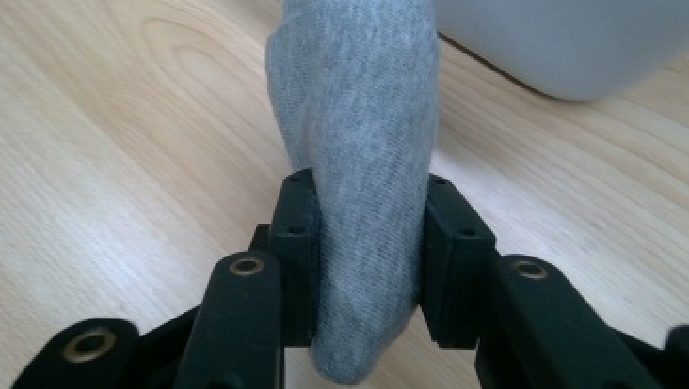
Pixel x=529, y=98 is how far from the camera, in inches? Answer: 6.6 in.
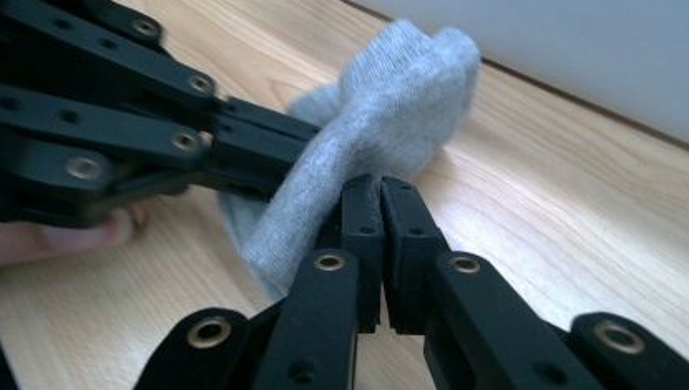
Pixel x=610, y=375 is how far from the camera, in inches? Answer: 1.9 in.
